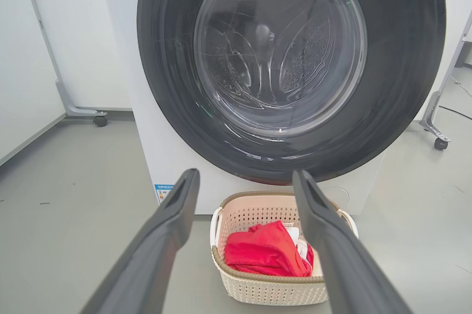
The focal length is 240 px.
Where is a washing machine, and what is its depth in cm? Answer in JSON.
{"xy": [280, 59], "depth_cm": 48.7}
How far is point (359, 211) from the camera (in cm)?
65.5
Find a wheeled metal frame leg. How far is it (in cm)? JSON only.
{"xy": [442, 140], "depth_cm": 104.3}
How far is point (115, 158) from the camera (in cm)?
92.4
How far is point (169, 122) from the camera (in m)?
0.482
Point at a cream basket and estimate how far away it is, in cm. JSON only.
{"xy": [253, 208], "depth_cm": 58.6}
